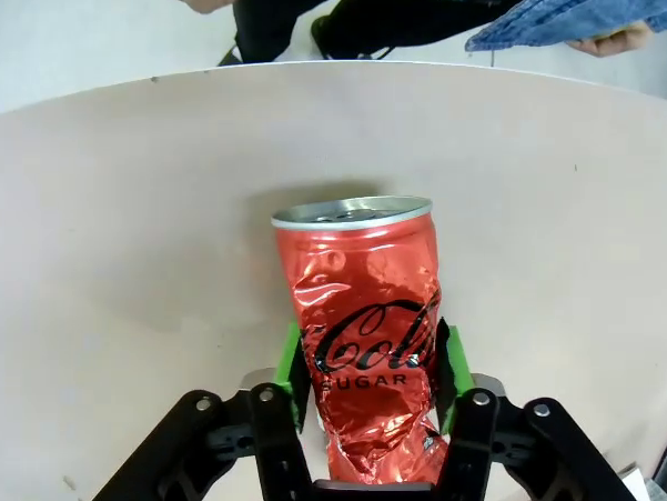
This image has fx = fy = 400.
- Work out how far the red can located at column 364, row 312 is from the camera's viewpoint. [mm] A rough figure will do.
- About 117 millimetres
- What is the true 3D distance from the red can located at column 364, row 312 to the surface at column 352, row 337 (mm)? A rough figure will do.
- About 8 millimetres
- Is the surface at column 365, row 241 farther from the camera than the surface at column 557, row 450?
- Yes
